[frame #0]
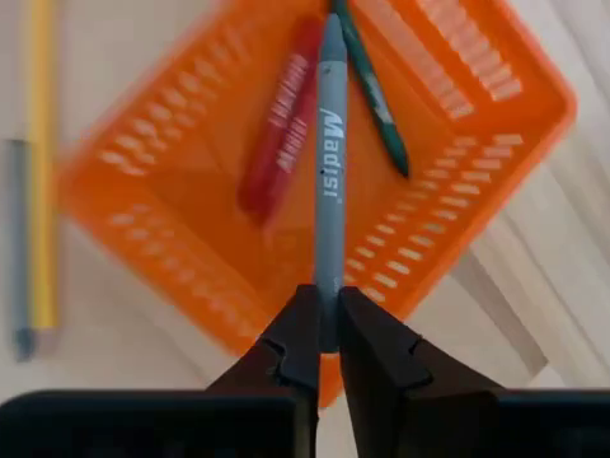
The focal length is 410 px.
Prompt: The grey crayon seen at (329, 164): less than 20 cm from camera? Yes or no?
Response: yes

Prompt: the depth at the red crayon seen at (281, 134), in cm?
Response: ~17.9 cm

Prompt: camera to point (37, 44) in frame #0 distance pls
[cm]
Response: ~15.8 cm

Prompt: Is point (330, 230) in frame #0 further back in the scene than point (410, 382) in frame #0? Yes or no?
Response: yes

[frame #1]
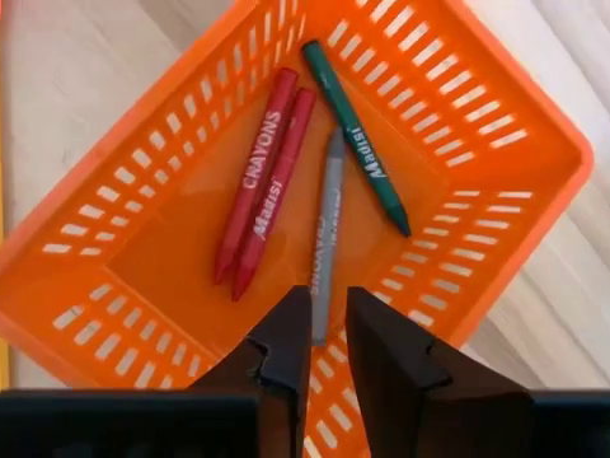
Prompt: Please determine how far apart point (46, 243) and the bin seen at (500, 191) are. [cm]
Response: ~15.6 cm

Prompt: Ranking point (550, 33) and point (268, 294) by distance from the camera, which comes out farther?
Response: point (550, 33)

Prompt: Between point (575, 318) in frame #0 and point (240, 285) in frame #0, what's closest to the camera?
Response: point (240, 285) in frame #0

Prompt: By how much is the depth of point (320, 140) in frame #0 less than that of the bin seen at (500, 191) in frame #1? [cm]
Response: 5.6 cm

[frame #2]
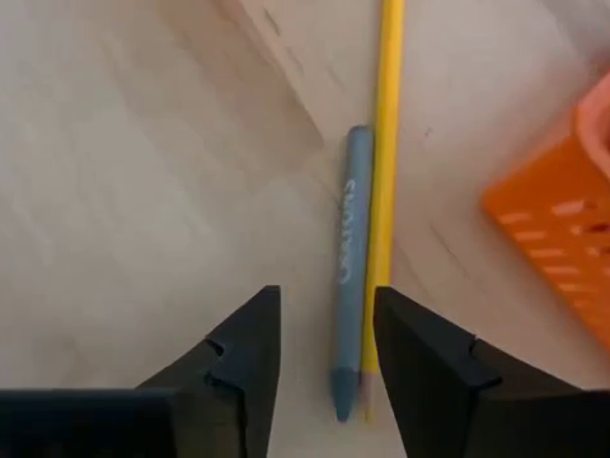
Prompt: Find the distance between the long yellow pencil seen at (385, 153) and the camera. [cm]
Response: ~13.4 cm

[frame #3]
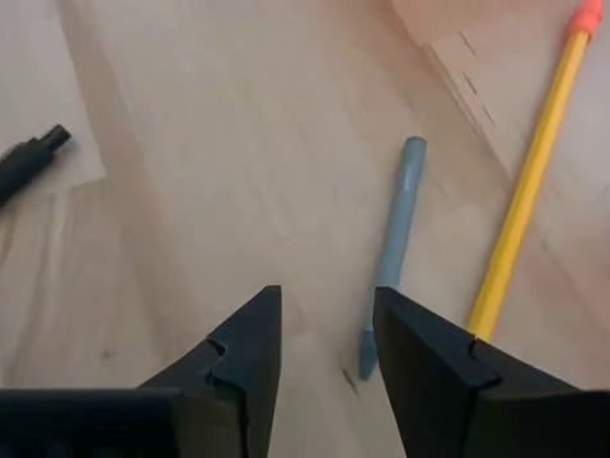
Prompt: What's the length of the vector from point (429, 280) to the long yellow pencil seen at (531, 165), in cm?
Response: ~6.0 cm

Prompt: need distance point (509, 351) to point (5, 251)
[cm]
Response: ~16.9 cm

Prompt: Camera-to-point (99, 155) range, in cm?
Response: ~15.0 cm

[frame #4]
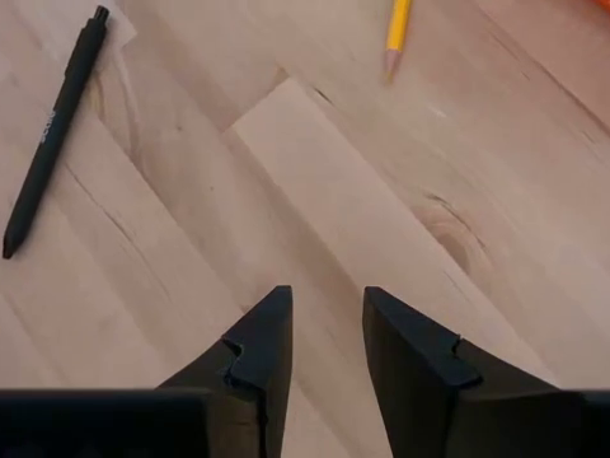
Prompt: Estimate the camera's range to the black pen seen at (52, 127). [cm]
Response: ~21.6 cm

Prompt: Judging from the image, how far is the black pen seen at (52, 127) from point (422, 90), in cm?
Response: ~19.2 cm

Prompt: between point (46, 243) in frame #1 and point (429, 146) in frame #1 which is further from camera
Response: point (429, 146) in frame #1

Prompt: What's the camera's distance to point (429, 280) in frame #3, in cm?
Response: ~14.2 cm

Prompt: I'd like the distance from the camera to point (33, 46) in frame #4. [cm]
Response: ~23.2 cm

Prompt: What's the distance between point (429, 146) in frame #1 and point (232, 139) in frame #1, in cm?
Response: ~8.3 cm

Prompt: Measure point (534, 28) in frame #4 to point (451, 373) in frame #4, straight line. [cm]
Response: ~20.1 cm

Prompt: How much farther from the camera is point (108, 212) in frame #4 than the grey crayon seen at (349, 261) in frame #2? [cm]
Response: 8.6 cm

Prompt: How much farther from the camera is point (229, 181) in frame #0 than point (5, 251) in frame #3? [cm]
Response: 4.7 cm

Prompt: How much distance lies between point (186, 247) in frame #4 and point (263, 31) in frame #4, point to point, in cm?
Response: ~11.9 cm

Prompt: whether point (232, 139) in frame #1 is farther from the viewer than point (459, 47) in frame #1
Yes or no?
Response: yes

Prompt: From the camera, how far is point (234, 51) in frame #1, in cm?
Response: ~12.3 cm

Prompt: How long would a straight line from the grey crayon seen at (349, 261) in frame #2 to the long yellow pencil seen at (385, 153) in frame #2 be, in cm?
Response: ~3.7 cm

